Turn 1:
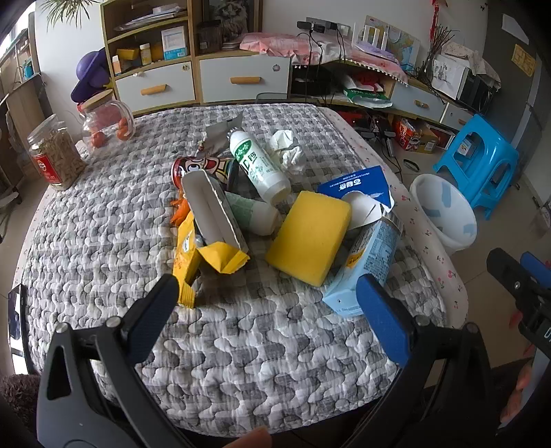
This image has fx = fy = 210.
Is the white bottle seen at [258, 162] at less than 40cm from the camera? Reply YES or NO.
YES
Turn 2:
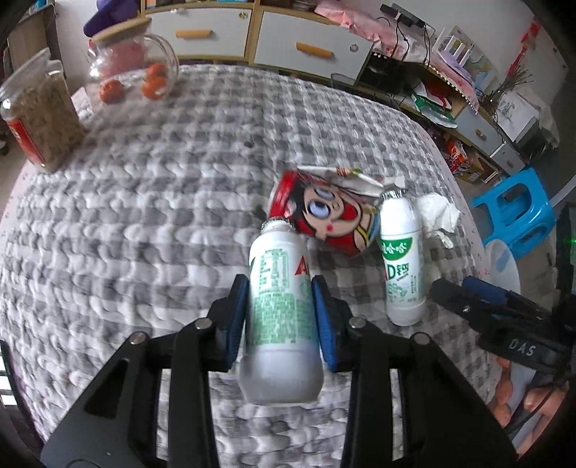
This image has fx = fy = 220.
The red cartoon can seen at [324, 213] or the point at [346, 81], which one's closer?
The red cartoon can seen at [324, 213]
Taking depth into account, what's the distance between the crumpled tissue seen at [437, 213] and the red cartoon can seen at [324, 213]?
11.3cm
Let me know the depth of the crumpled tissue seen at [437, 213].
16.5cm
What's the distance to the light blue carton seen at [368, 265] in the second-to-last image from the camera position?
16.5cm
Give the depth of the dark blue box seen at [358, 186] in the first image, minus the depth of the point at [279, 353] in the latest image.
15.2cm
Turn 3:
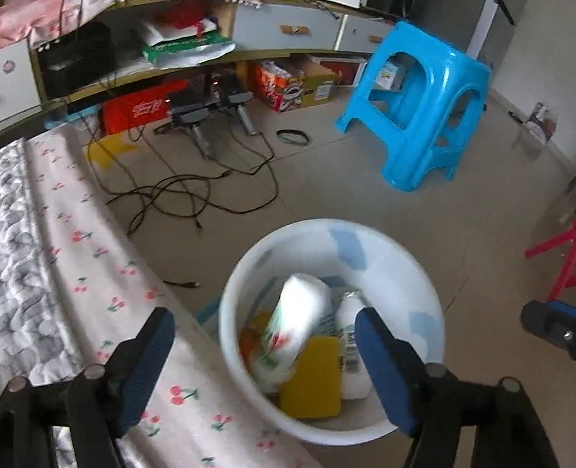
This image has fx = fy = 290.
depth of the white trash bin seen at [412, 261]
25.3cm
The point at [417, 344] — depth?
23.7cm
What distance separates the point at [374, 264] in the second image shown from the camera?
19.9cm
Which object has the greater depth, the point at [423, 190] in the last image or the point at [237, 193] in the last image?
The point at [423, 190] in the last image
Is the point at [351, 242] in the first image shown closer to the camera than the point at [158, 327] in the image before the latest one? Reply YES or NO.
NO
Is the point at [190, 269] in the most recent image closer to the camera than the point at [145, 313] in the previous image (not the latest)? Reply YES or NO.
NO
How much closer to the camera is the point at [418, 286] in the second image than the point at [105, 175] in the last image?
48.0cm
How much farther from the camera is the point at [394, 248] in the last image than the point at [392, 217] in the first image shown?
5.6cm
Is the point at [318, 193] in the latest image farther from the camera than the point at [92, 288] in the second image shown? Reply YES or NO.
YES
